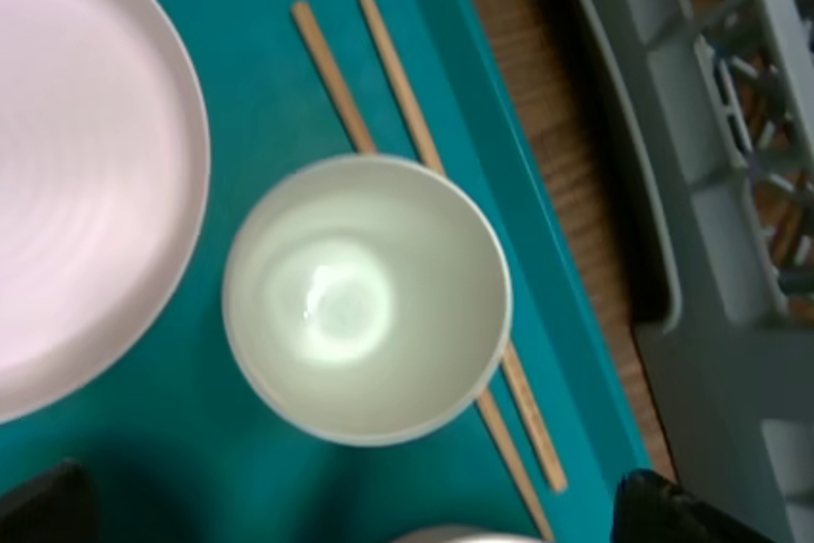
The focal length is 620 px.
### Is it necessary for the teal tray at [262, 505] to move right to become aligned with the motionless gripper?
Yes.

### Toward the teal tray at [262, 505] in the image: is the small round white bowl at [367, 304] moved up or down?
Down.

